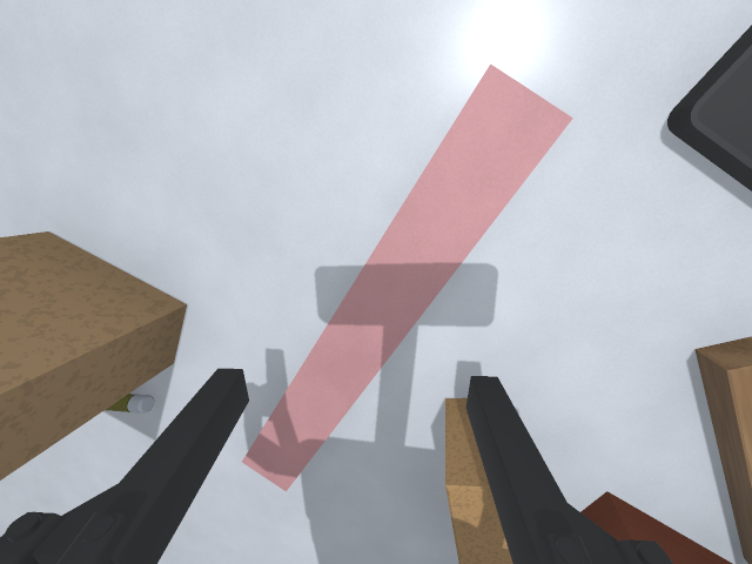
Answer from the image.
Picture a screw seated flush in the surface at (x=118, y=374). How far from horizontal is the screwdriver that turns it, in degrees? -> 0
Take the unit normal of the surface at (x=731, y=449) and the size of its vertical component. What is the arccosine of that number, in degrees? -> 90
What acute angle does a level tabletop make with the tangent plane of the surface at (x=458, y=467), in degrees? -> 90
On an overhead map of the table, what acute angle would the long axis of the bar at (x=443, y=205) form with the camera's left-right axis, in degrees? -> 58
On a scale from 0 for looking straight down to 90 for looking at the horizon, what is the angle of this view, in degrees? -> 22
